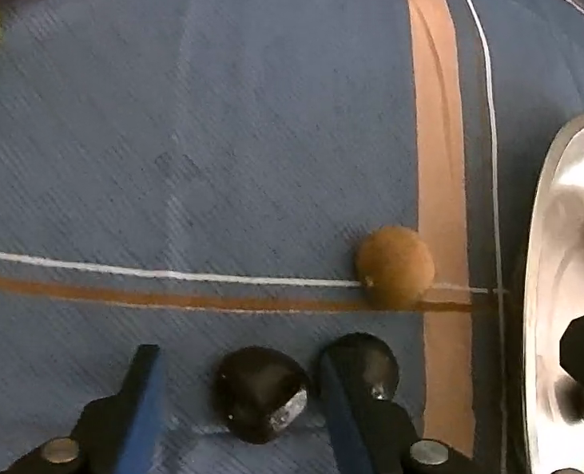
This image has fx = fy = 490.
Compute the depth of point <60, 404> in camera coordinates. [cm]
11.5 cm.
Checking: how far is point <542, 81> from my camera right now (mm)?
238 mm.
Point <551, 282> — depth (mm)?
211 mm.
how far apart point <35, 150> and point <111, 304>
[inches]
1.9 in.
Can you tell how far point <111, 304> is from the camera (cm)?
12.7 cm.
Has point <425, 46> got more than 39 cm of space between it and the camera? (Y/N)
N.
